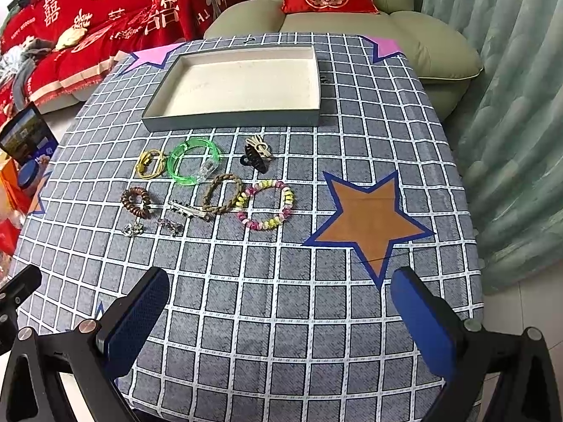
the jewelry at (x=265, y=183) measured width (centimetres) = 6.8
the green armchair observed depth (centimetres) = 64.9
the shallow tray at (x=265, y=85) / the jewelry at (x=265, y=183) distance (centimetres) = 21.3
